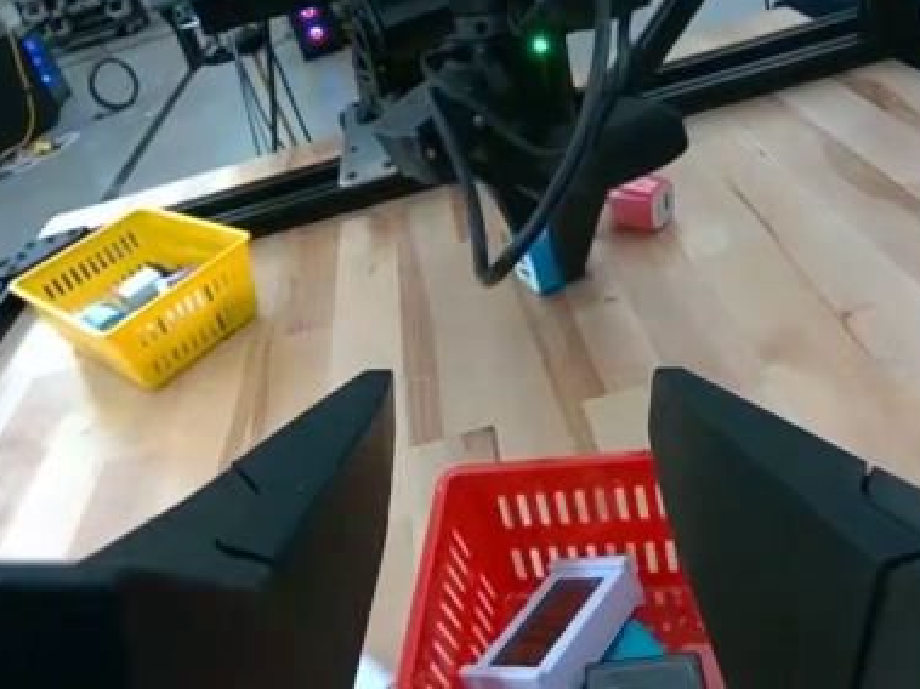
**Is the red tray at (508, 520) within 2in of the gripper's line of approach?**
no

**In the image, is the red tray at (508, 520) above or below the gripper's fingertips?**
below

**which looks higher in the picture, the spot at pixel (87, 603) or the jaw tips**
the jaw tips

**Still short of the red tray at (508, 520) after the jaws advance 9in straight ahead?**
no

